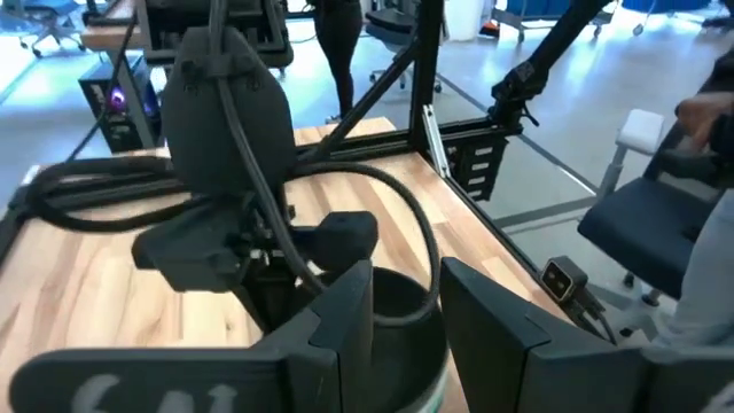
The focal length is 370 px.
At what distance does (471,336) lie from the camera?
8.0 cm

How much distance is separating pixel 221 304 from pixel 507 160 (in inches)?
93.27

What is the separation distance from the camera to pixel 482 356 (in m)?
0.075

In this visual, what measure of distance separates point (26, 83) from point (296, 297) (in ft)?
15.167

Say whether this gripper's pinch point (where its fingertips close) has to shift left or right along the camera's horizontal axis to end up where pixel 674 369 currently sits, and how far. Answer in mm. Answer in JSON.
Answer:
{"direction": "right", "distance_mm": 19}

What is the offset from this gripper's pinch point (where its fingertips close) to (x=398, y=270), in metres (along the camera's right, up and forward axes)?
(0.031, -0.070, 0.444)

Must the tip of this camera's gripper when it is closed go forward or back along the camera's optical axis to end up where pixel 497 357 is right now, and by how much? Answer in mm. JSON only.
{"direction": "back", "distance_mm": 41}

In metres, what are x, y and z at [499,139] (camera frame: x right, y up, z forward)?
(0.308, 0.170, 0.888)

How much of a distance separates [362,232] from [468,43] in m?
5.310

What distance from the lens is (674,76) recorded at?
3.921 m

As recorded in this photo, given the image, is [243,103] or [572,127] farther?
[572,127]

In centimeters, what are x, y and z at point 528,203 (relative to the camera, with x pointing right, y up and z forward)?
(90.9, 3.9, 214.3)

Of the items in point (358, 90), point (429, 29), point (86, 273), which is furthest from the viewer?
point (358, 90)

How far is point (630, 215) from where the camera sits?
1150mm

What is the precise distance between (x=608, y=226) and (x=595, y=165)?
1.571 metres

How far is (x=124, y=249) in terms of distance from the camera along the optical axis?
56.9 cm

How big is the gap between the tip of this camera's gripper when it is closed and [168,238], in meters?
0.174

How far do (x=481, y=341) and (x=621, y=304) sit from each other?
5.605 feet

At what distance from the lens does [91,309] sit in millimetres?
482

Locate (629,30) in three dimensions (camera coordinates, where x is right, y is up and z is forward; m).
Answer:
(3.659, 2.551, 5.208)

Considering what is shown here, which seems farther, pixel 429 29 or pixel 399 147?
pixel 399 147

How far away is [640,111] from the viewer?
1.110 meters

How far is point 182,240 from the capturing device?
220mm

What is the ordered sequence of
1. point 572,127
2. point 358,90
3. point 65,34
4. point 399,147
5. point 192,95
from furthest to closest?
point 65,34 → point 358,90 → point 572,127 → point 399,147 → point 192,95

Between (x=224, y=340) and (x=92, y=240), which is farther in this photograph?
(x=92, y=240)

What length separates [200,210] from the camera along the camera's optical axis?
233 mm

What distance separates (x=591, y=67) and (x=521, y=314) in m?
4.980
